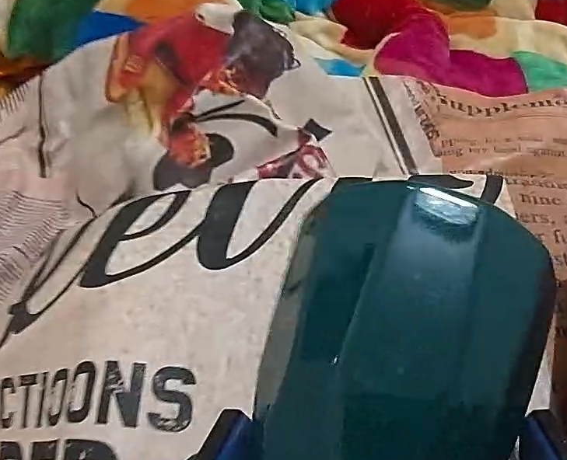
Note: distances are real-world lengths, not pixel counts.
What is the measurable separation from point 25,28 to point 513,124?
0.520 metres

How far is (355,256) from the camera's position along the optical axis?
0.101 metres

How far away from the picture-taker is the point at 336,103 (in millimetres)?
346

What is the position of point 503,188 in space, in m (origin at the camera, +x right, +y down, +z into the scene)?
(0.095, -0.020, 0.193)

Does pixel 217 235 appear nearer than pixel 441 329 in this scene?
No

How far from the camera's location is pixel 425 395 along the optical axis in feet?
0.277

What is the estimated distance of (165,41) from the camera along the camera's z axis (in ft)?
1.147

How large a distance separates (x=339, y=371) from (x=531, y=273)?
0.155 ft

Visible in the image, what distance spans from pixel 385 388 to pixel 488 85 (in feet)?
1.285

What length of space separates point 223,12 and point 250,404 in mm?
297

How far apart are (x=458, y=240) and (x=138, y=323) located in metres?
0.119

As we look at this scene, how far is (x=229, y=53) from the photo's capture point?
329mm

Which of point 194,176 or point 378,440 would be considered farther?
point 194,176

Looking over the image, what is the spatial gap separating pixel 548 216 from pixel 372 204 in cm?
11.6

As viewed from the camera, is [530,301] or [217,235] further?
[217,235]

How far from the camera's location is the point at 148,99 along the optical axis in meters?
0.350

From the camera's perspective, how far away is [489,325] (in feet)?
0.291

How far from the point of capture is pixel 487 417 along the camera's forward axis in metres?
0.084

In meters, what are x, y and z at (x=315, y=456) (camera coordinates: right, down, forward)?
(0.005, 0.044, 0.087)

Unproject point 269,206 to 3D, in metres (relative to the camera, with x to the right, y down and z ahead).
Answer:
(-0.006, -0.010, 0.197)

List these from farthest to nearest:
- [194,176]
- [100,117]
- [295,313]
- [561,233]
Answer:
1. [100,117]
2. [194,176]
3. [561,233]
4. [295,313]

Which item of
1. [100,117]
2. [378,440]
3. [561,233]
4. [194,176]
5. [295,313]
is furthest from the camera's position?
[100,117]

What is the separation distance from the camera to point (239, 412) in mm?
106
